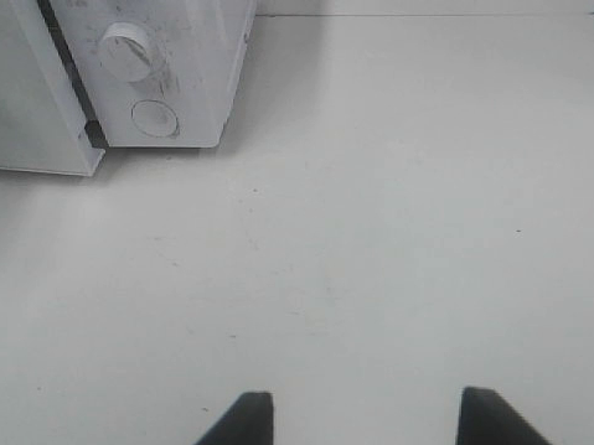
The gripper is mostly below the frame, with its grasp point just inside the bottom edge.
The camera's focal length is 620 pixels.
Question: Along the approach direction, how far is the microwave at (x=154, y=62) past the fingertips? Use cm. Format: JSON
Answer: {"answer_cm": 37.7}

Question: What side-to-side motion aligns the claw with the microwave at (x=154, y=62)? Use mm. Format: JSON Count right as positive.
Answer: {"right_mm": -143}

